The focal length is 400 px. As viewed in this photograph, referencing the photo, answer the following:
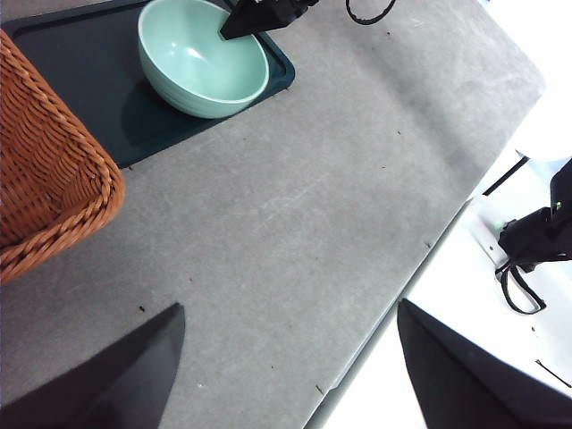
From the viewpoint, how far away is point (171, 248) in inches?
13.28

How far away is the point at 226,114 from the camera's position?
39.2 centimetres

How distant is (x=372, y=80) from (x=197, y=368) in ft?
1.442

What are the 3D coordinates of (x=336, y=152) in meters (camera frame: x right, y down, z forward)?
(0.051, -0.073, 0.475)

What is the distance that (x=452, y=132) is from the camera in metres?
0.602

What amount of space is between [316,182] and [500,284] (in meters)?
0.266

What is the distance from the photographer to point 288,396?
1.079ft

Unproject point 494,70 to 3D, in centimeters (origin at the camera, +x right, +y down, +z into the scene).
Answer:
(37.2, -26.7, 75.2)

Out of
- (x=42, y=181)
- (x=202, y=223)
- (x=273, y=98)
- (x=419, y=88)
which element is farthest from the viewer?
(x=419, y=88)

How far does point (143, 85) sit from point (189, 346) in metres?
0.246

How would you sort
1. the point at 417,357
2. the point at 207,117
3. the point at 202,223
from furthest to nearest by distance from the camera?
the point at 207,117 → the point at 202,223 → the point at 417,357

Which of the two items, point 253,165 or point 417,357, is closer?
point 417,357

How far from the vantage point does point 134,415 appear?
0.092 m

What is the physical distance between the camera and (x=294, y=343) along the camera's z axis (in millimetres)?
350

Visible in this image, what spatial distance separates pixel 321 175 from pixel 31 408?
1.286 ft

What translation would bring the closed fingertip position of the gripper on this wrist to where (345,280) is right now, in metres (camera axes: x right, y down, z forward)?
(0.051, 0.035, 0.279)

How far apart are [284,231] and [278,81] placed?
189 mm

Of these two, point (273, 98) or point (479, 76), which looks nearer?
point (273, 98)

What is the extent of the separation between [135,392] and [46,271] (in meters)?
0.243

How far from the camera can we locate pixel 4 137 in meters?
0.303

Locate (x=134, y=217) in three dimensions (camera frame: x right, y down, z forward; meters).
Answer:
(-0.130, 0.002, 0.335)

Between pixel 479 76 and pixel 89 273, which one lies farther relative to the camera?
pixel 479 76

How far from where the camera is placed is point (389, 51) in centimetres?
61.9

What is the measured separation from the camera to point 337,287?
1.293ft

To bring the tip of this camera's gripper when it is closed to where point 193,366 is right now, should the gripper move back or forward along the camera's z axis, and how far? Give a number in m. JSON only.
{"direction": "forward", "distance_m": 0.183}

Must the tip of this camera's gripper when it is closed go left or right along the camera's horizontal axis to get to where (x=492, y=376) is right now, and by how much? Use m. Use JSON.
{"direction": "right", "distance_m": 0.038}

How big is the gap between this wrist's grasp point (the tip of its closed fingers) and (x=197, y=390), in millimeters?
216
